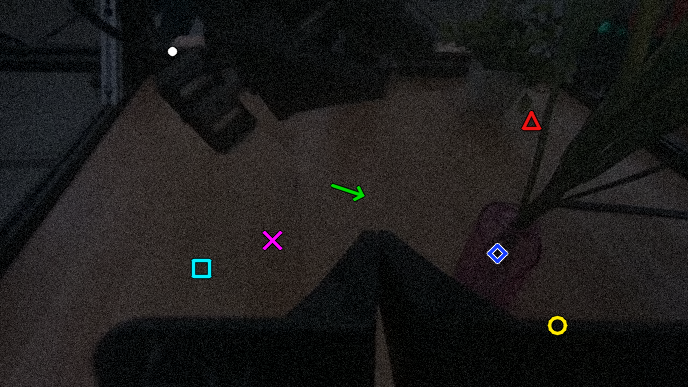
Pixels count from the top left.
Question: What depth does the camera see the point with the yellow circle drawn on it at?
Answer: 35 millimetres

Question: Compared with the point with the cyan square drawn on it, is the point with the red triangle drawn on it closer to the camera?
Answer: No

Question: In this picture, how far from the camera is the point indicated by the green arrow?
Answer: 369 millimetres

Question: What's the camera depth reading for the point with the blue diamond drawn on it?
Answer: 232 millimetres

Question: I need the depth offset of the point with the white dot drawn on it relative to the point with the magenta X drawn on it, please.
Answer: 254 millimetres

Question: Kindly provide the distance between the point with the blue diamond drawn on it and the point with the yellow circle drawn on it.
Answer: 215 millimetres

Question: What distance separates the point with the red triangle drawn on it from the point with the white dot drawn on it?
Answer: 578 millimetres

